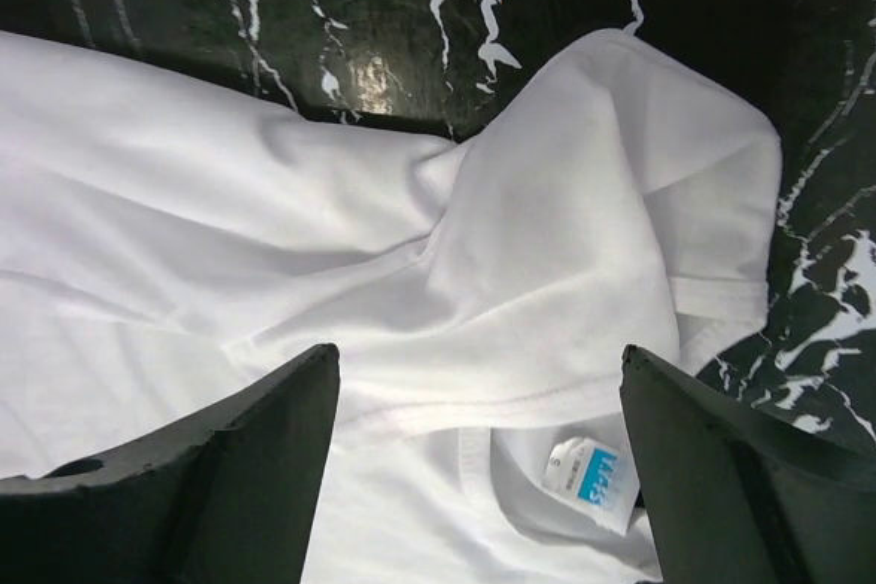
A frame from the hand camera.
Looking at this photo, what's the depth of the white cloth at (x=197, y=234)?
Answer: around 9.0 inches
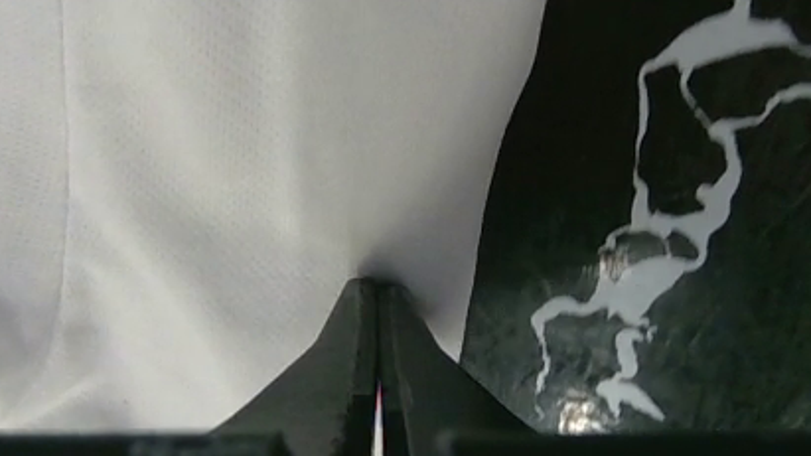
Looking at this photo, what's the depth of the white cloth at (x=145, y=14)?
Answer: around 5.1 inches
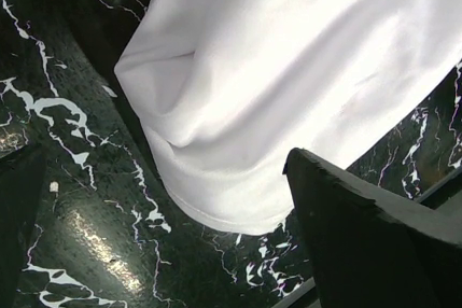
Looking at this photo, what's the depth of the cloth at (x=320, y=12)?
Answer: around 7.9 inches
